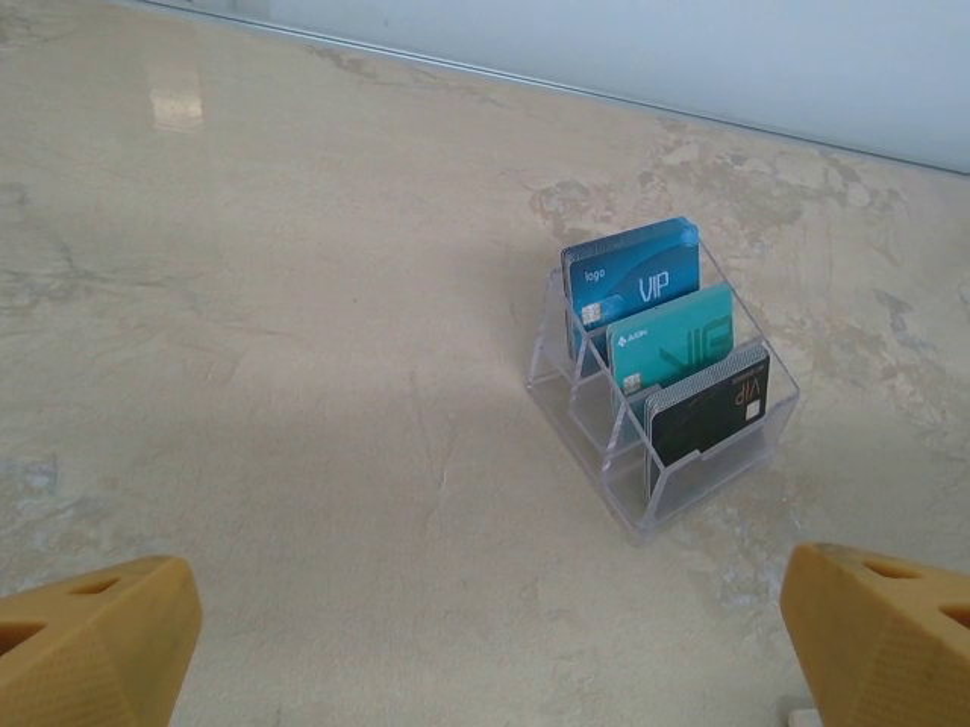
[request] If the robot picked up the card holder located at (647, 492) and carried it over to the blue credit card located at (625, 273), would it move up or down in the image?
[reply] Up.
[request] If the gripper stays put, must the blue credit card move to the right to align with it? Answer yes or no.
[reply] No.
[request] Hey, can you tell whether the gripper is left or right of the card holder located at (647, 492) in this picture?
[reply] Left.
